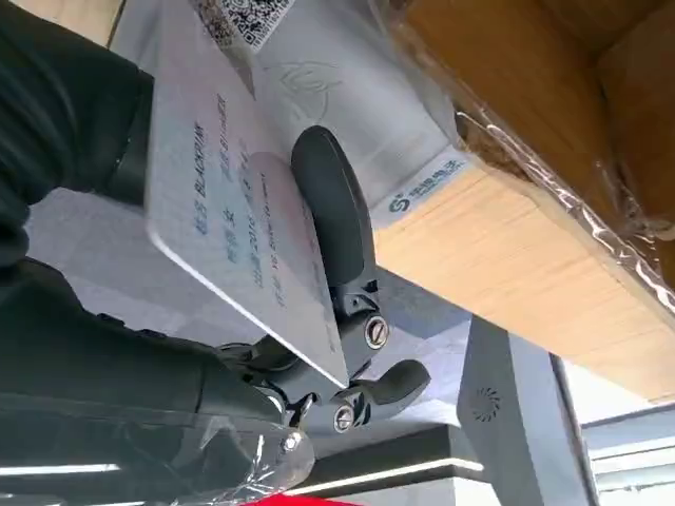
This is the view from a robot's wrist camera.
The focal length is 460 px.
How far off is the sensor at (364, 117) from whoever took this picture? -> ~16 centimeters
The surface at (630, 77) closer than the surface at (413, 115)? -> Yes
farther from camera: the surface at (471, 270) or the surface at (413, 132)? -> The surface at (471, 270)
What's the front-to-back distance from the surface at (525, 183) to the surface at (410, 480), relative to the camera? -> ~343 centimeters
How far back from the lens is the surface at (268, 76)? -> ~15 centimeters
